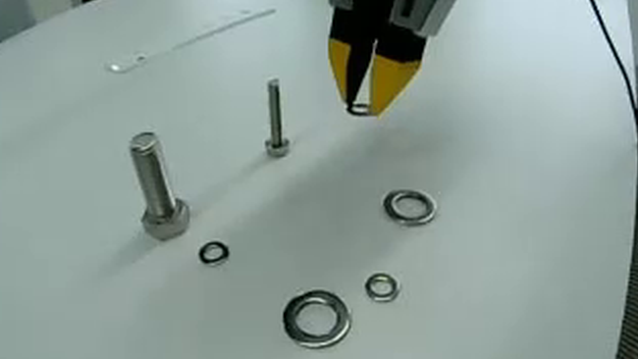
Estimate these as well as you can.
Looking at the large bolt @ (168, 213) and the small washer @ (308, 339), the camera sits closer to the small washer.
